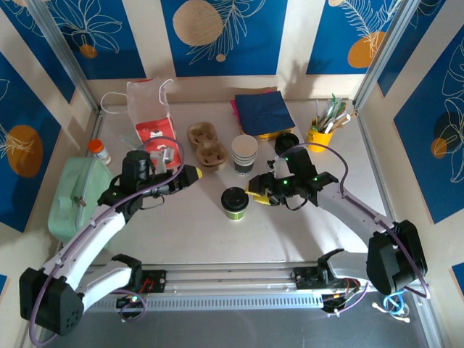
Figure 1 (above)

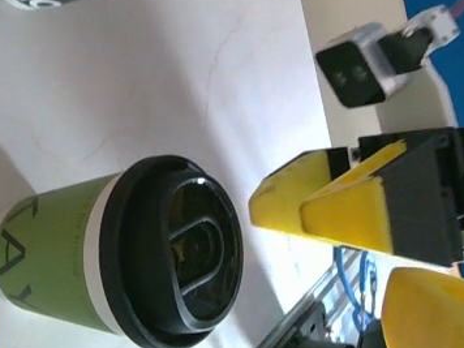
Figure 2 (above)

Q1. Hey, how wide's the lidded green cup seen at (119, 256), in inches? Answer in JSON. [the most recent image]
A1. {"estimate_in": 3.1}

